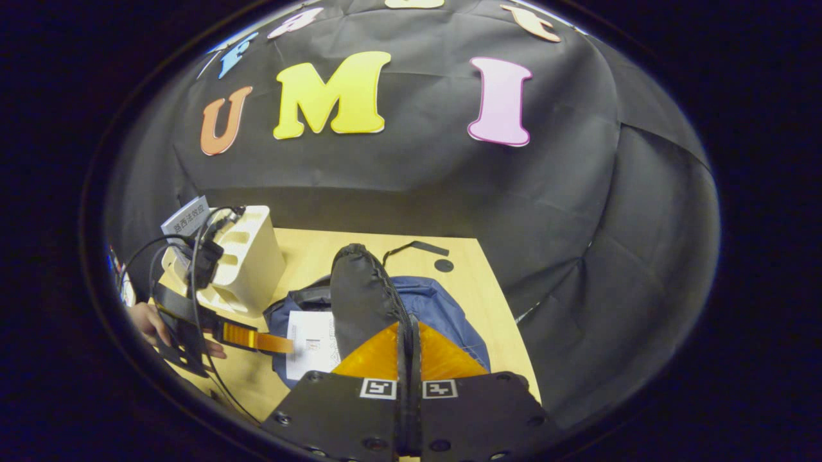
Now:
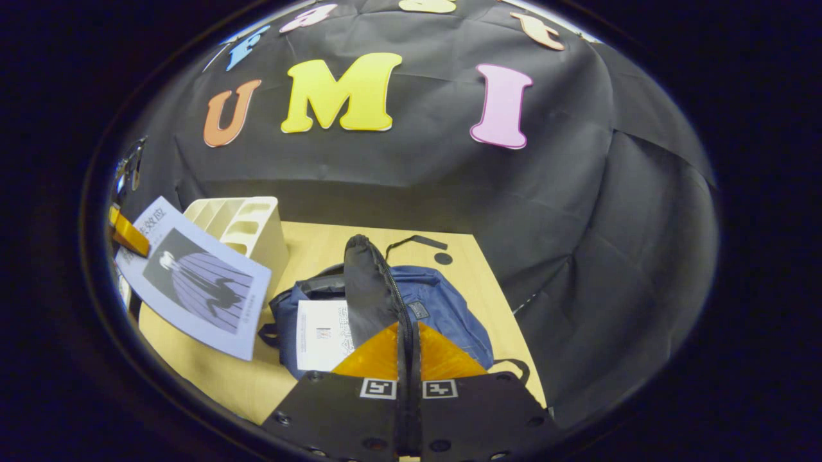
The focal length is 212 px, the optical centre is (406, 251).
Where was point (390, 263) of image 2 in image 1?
[388, 270]
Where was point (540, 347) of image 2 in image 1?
[544, 356]
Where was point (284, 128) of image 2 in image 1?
[276, 134]
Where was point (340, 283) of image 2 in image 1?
[330, 294]
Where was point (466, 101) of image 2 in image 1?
[462, 97]
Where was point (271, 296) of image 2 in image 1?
[266, 305]
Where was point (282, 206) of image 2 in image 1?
[277, 214]
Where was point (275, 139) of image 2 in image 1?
[268, 146]
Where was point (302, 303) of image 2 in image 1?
[293, 313]
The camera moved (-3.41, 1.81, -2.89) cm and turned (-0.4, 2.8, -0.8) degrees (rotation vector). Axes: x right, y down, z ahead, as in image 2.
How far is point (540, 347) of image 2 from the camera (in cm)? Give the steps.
Same point in image 1: (544, 356)
Lens distortion: too large to triangulate
Depth ≈ 73.7 cm
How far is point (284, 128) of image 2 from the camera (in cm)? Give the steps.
Same point in image 1: (276, 134)
Lens distortion: too large to triangulate
Depth ≈ 47.6 cm
